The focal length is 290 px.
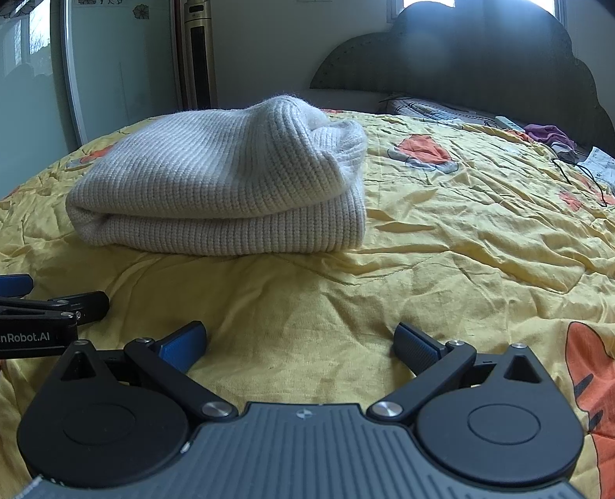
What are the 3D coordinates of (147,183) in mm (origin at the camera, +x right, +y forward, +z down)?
(-100, 158, -42)

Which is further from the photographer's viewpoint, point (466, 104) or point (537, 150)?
point (466, 104)

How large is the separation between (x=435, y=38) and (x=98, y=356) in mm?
1610

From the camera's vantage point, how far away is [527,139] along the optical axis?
582 millimetres

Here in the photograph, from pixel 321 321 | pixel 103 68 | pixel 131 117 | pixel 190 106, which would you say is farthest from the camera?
pixel 190 106

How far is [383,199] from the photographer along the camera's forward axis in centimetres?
25.7

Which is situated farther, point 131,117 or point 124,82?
point 131,117

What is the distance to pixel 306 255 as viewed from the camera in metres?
0.19

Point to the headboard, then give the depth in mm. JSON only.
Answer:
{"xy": [482, 62], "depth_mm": 1047}

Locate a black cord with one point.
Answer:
(566, 178)

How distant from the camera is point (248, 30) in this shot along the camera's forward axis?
1141 mm

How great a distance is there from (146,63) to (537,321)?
1587mm

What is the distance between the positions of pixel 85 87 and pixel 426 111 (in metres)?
1.26

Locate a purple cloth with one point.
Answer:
(548, 135)

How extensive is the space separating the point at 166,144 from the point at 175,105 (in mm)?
1515

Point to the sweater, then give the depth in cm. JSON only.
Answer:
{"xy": [229, 183], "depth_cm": 16.0}

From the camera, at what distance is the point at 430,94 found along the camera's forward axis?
1.23 metres

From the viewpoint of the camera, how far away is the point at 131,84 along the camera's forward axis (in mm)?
969

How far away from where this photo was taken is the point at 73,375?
0.198 feet

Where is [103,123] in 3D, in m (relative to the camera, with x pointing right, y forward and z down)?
(-0.816, 0.870, -0.518)

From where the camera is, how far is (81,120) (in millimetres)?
733
